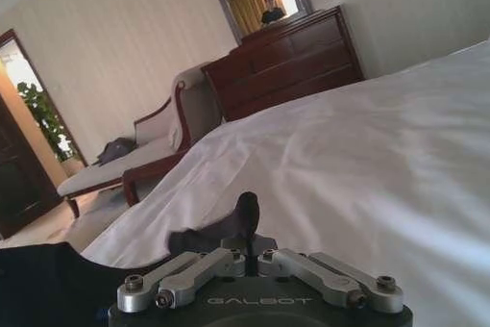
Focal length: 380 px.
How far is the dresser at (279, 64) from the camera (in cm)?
294.6
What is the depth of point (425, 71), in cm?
113.0
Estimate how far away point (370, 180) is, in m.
0.591
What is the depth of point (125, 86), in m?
3.935
